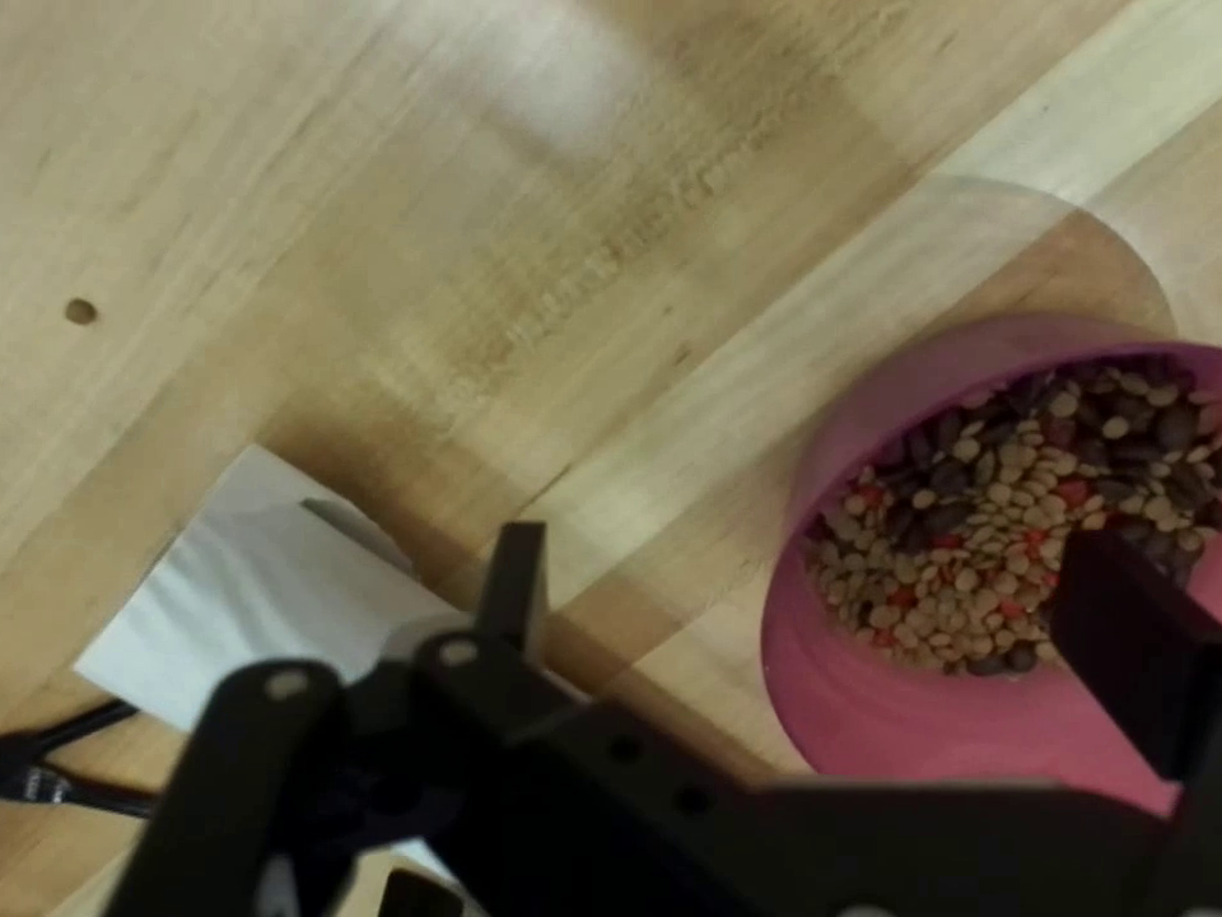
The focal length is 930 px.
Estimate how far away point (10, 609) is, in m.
0.24
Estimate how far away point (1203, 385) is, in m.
0.20
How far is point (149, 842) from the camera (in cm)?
8.3
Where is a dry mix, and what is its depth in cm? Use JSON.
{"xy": [1087, 447], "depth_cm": 20.5}
